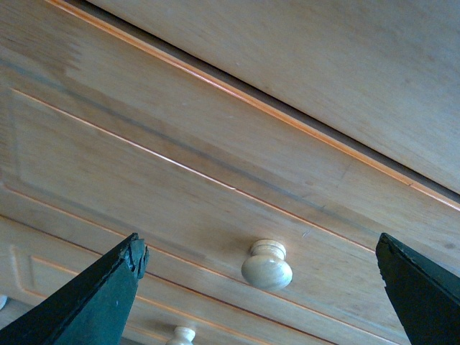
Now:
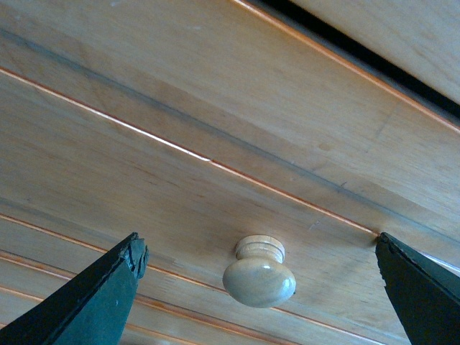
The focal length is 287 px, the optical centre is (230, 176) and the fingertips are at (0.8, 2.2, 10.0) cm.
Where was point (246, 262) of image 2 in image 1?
[257, 257]
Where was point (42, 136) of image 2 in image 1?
[127, 170]
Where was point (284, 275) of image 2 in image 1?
[284, 267]
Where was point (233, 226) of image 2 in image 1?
[249, 232]
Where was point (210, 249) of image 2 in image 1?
[232, 248]
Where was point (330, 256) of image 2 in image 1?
[319, 256]
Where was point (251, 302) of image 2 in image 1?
[260, 286]
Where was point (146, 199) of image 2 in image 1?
[189, 212]
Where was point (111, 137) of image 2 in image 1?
[171, 173]
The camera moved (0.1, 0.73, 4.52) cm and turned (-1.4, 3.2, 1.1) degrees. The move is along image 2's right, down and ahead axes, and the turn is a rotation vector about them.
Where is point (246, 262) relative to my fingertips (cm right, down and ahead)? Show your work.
In image 1: (257, 257)
Lens distortion: small, but there's too little parallax to triangulate reliably
Depth ≈ 9.5 cm
Right of the camera = (x - centre x) × depth / focal length = (246 - 230) × 9.5 / 287 = 0.5 cm
Down from the camera = (y - centre y) × depth / focal length = (262 - 176) × 9.5 / 287 = 2.8 cm
From the fingertips = (right, down, depth) - fingertips = (0.5, 2.8, 9.5) - (0.8, 2.2, 10.0) = (-0.3, 0.6, -0.5) cm
Between the fingers? yes
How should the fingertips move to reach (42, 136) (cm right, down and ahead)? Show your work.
In image 1: (127, 170)
Lens distortion: small
Without the rotation = (127, 170) rotated by (1.4, -3.2, -1.1) degrees = (108, 165)
Parallax in x = 108 - 42 = 66 px
Pixels from centre = 108 - 230 = -122 px
Depth = (focal length × move right - pixels from centre × move ahead) / parallax = (287 × 0.1 - (-122) × 4.52) / 66 = (28.7 - (-551.44)) / 66 = 580.14 / 66 = 8.8 cm
Right of the camera = (x - centre x) × depth / focal length = (42 - 230) × 8.8 / 287 = -5.8 cm
Down from the camera = (y - centre y) × depth / focal length = (136 - 176) × 8.8 / 287 = -1.2 cm
From the fingertips = (right, down, depth) - fingertips = (-5.8, -1.2, 8.8) - (0.8, 2.2, 10.0) = (-6.6, -3.4, -1.2) cm
Between the fingers? no
